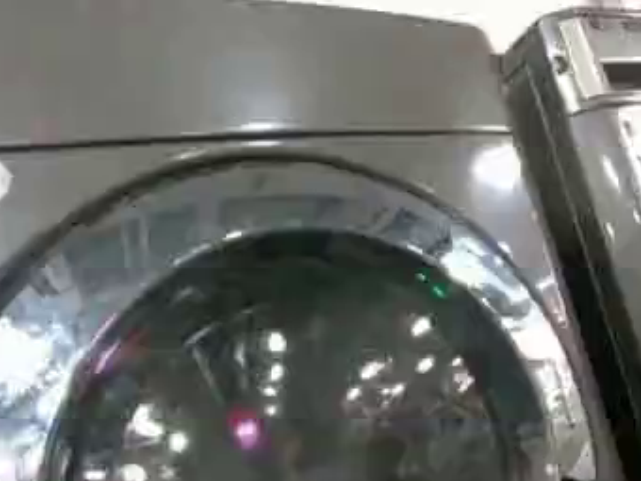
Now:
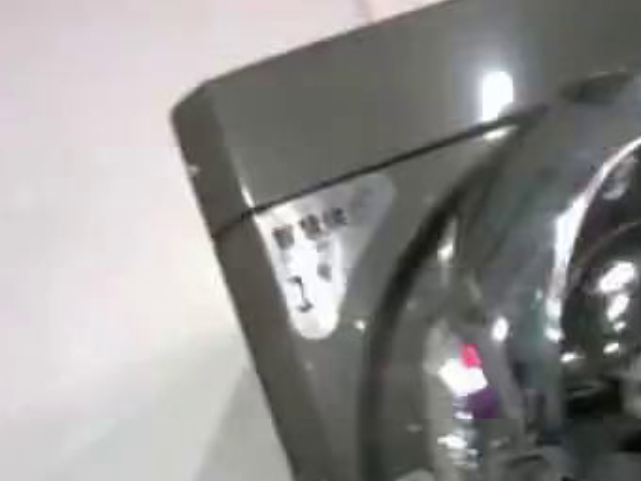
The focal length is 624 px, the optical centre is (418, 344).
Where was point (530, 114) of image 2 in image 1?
[210, 140]
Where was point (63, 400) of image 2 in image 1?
out of view
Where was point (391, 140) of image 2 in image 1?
[21, 126]
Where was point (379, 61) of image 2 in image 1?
[27, 31]
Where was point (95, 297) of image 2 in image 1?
out of view
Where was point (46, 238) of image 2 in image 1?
out of view
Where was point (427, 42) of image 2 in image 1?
[97, 29]
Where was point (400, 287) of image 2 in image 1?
out of view
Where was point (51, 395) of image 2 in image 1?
out of view
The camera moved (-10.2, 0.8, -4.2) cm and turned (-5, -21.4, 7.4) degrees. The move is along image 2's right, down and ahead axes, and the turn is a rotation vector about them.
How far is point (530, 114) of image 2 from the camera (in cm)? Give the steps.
Match in image 1: (210, 140)
Lens distortion: small
Without the rotation = (210, 140) rotated by (5, 21.4, -7.4) degrees = (420, 105)
Parallax in x = 420 - 530 = -110 px
Pixels from centre = 420 - 418 = 2 px
Depth = (focal length * move right - pixels from centre * move ahead) / parallax = (624 * (-10.2) - 2 * (-4.2)) / (-110) = (-6364.8 - (-8.4)) / (-110) = -6356.4 / (-110) = 57.8 cm
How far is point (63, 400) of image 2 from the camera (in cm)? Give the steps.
Match in image 1: out of view, so can't triangulate
Depth by eye: about 116.2 cm
